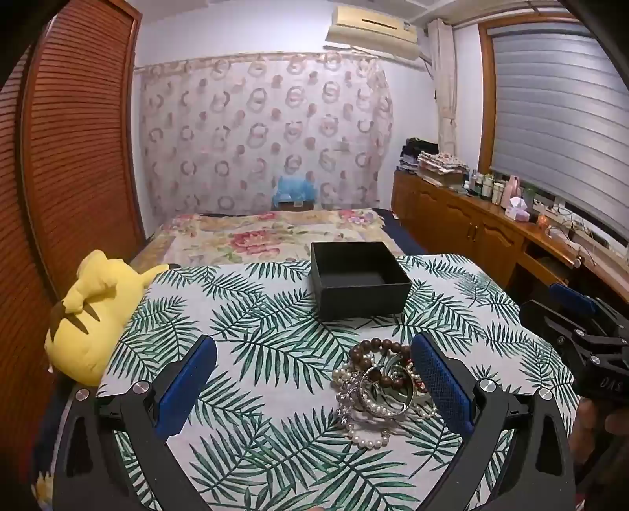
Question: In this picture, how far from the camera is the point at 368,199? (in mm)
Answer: 2257

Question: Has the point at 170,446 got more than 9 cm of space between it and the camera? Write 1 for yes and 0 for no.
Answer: 1

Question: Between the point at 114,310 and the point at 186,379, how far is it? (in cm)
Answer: 62.3

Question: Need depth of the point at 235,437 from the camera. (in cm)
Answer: 18.2

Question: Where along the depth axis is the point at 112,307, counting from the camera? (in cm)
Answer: 46.6

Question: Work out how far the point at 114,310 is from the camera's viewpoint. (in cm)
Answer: 47.0

